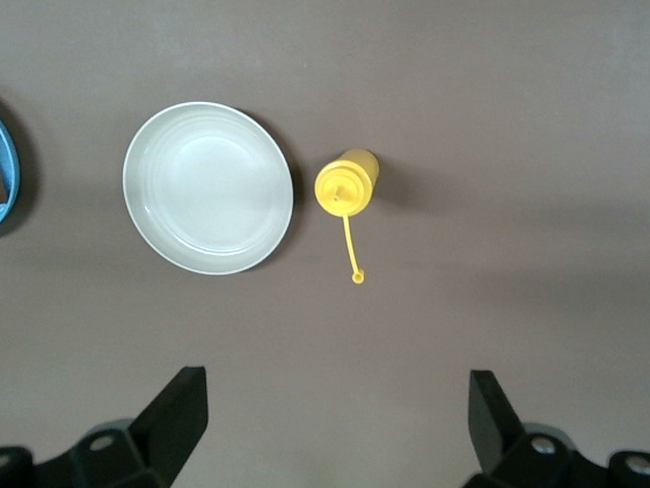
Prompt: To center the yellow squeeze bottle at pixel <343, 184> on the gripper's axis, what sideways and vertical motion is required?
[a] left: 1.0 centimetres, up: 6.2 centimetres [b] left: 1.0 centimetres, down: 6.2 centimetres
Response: a

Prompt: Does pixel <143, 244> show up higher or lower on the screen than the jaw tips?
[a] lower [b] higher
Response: b

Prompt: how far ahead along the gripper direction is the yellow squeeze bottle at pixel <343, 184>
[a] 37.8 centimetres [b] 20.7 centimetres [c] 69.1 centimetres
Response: b

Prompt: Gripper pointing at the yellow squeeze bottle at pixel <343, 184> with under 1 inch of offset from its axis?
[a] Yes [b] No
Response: b

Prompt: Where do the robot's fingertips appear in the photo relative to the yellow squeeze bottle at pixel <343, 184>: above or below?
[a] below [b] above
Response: a

